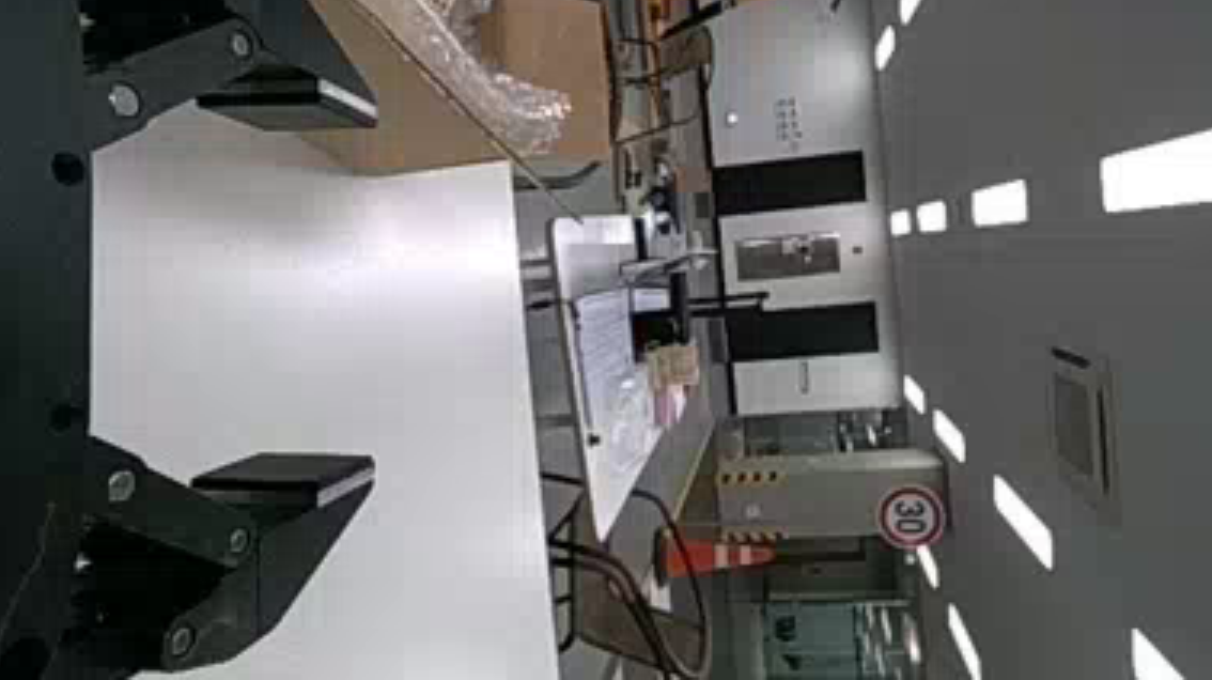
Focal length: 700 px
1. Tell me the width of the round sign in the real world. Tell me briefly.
1.5 feet, roughly.
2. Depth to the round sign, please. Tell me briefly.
About 15.6 feet from the camera.
